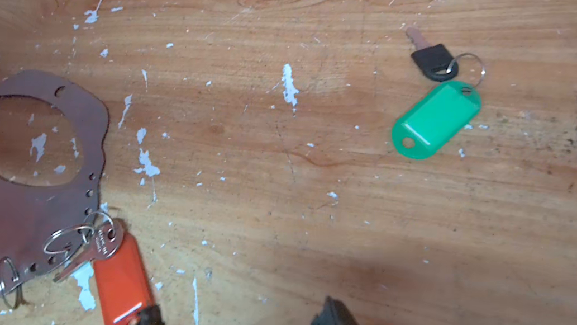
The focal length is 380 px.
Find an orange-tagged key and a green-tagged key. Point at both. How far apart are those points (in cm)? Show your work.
Orange-tagged key: pixel (121, 282), depth ≈ 17.5 cm
Green-tagged key: pixel (436, 122), depth ≈ 18.1 cm
Gap across the image ≈ 16.5 cm
Depth gap = 18.1 - 17.5 = 0.6 cm
Straight-line distance = √(gap across the image² + depth gap²) = √(16.5² + 0.6²) = 16.5 cm
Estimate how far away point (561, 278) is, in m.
0.140
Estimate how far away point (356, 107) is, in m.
0.200
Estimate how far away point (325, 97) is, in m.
0.208
